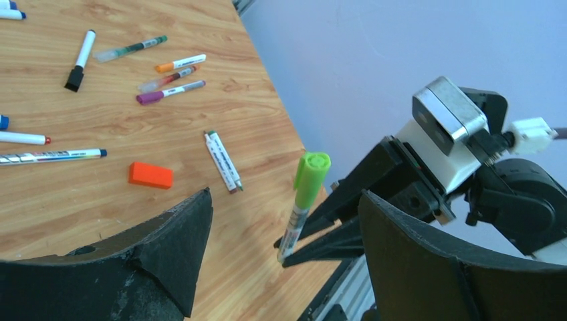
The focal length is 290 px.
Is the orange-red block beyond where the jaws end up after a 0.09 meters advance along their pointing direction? Yes.
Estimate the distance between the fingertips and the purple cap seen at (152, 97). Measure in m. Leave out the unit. 0.347
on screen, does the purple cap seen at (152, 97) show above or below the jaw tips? Above.
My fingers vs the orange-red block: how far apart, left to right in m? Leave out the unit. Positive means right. -0.172
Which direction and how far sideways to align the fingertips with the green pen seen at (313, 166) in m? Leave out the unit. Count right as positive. 0.013
